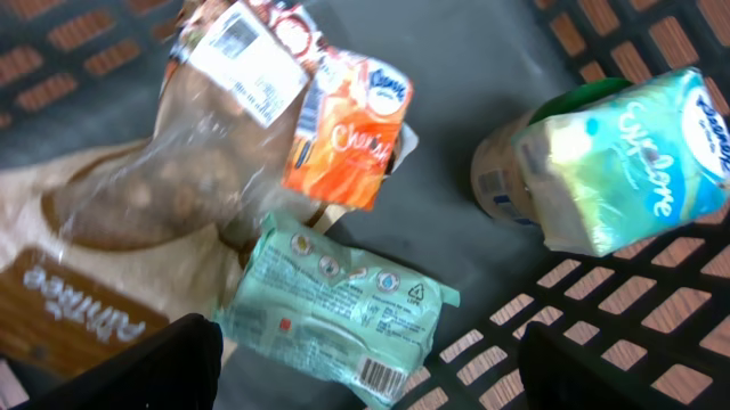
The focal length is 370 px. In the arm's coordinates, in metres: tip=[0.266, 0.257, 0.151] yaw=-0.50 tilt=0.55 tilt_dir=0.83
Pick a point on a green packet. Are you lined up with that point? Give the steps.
Green packet: at (341, 302)
Going straight down, the gripper lands at: (336, 284)
Gap right in the image: about 0.003 m
Gap up in the image: about -0.010 m
Image right, in the arm's axes = (cos(yaw), sin(yaw)) = (cos(-0.50), sin(-0.50)) = (0.878, -0.479)
Image up, in the arm's axes = (-sin(yaw), cos(yaw)) = (0.479, 0.878)
Move = gap right * image right + gap up * image up = 0.003 * (0.878, -0.479) + (-0.010) * (0.479, 0.878) = (-0.002, -0.010) m
New position = tip + move = (0.266, 0.257) + (-0.002, -0.010) = (0.264, 0.247) m
Distance to move = sqrt((-0.002)^2 + (-0.010)^2) = 0.010 m
Lined up (within 0.02 m)? 0.010 < 0.02, so yes
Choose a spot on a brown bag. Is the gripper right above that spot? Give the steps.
Brown bag: at (126, 216)
Going straight down, the gripper lands at: (336, 284)
Gap right in the image: about -0.101 m
Gap up in the image: about 0.033 m
Image right, in the arm's axes = (cos(yaw), sin(yaw)) = (cos(-0.50), sin(-0.50)) = (0.878, -0.479)
Image up, in the arm's axes = (-sin(yaw), cos(yaw)) = (0.479, 0.878)
Move = gap right * image right + gap up * image up = -0.101 * (0.878, -0.479) + 0.033 * (0.479, 0.878) = (-0.073, 0.077) m
New position = tip + move = (0.266, 0.257) + (-0.073, 0.077) = (0.193, 0.334) m
Distance to move = sqrt((-0.073)^2 + 0.077^2) = 0.106 m
Lined up (within 0.02 m)? 0.106 >= 0.02, so no
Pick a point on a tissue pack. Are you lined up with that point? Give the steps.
Tissue pack: at (622, 160)
Going straight down, the gripper lands at: (336, 284)
Gap right in the image: about 0.095 m
Gap up in the image: about 0.053 m
Image right, in the arm's axes = (cos(yaw), sin(yaw)) = (cos(-0.50), sin(-0.50)) = (0.878, -0.479)
Image up, in the arm's axes = (-sin(yaw), cos(yaw)) = (0.479, 0.878)
Move = gap right * image right + gap up * image up = 0.095 * (0.878, -0.479) + 0.053 * (0.479, 0.878) = (0.109, 0.001) m
New position = tip + move = (0.266, 0.257) + (0.109, 0.001) = (0.375, 0.258) m
Distance to move = sqrt(0.109^2 + 0.001^2) = 0.109 m
Lined up (within 0.02 m)? 0.109 >= 0.02, so no
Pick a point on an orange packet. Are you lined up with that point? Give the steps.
Orange packet: at (347, 136)
Going straight down, the gripper lands at: (336, 284)
Gap right in the image: about 0.003 m
Gap up in the image: about 0.074 m
Image right, in the arm's axes = (cos(yaw), sin(yaw)) = (cos(-0.50), sin(-0.50)) = (0.878, -0.479)
Image up, in the arm's axes = (-sin(yaw), cos(yaw)) = (0.479, 0.878)
Move = gap right * image right + gap up * image up = 0.003 * (0.878, -0.479) + 0.074 * (0.479, 0.878) = (0.038, 0.064) m
New position = tip + move = (0.266, 0.257) + (0.038, 0.064) = (0.304, 0.321) m
Distance to move = sqrt(0.038^2 + 0.064^2) = 0.074 m
Lined up (within 0.02 m)? 0.074 >= 0.02, so no
